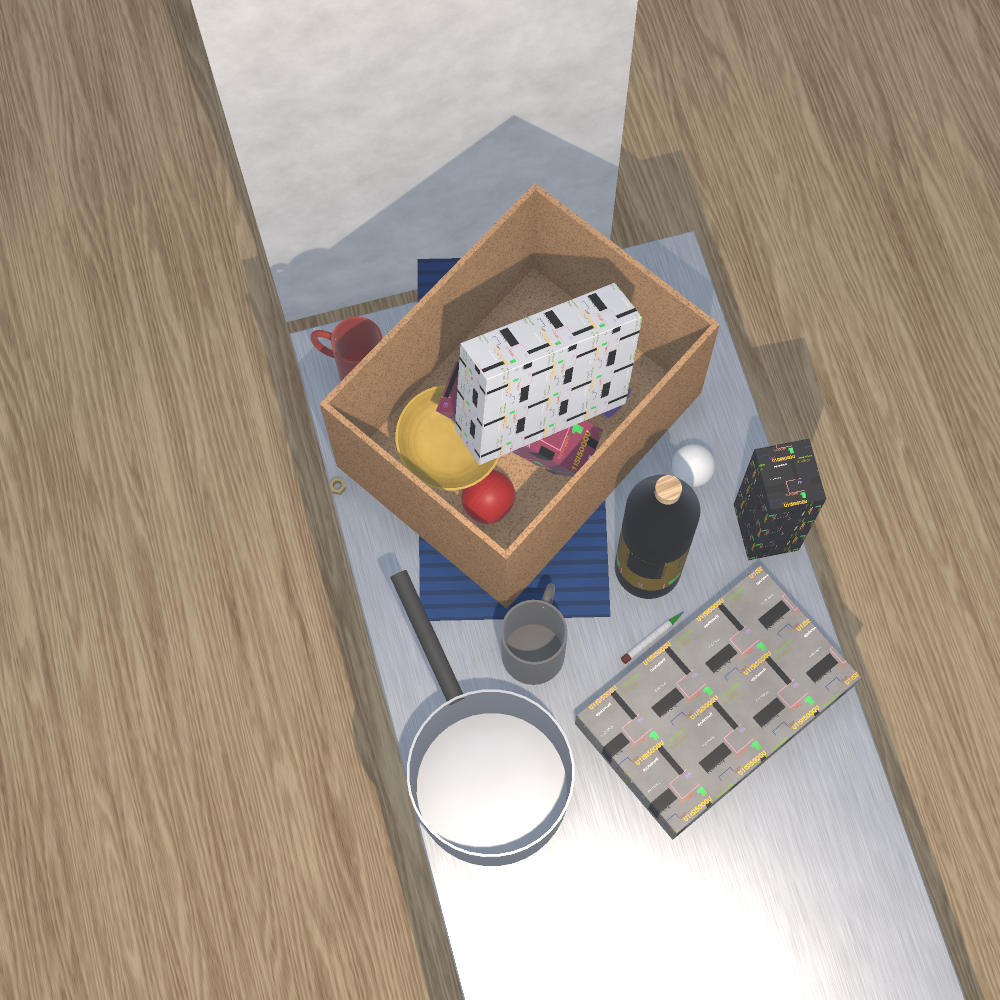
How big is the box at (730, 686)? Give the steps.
Actual size ≈ 31.0 cm
Edge pixels: (622, 779), (809, 620)
Size in the image = √((809 - 622)² + (779 - 620)²) = 245 px
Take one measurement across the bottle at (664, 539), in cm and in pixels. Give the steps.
Actual size ≈ 8.4 cm
Edge pixels: (622, 526), (689, 547)
Size in the image = √((689 - 622)² + (547 - 526)²) = 70 px
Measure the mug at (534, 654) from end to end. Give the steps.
Actual size ≈ 11.0 cm
Edge pixels: (534, 600), (534, 684)
Size in the image = 684 - 600 = 84 px
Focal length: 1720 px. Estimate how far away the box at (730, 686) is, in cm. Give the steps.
Depth = focal length · actual size / size in the image = 1720 · 31.0 / 245 = 217.6 cm
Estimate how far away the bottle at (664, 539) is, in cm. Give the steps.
Depth = focal length · actual size / size in the image = 1720 · 8.4 / 70 = 206.4 cm
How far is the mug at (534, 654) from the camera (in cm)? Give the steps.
Depth = focal length · actual size / size in the image = 1720 · 11.0 / 84 = 225.2 cm
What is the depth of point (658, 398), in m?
2.11
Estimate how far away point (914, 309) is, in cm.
305.1
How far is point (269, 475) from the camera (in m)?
2.96
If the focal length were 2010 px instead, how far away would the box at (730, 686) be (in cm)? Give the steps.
Depth = focal length · actual size / size in the image = 2010 · 31.0 / 245 = 254.3 cm
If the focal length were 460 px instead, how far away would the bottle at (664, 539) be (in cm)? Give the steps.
Depth = focal length · actual size / size in the image = 460 · 8.4 / 70 = 55.2 cm
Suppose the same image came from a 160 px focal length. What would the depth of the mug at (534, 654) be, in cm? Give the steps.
Depth = focal length · actual size / size in the image = 160 · 11.0 / 84 = 21.0 cm
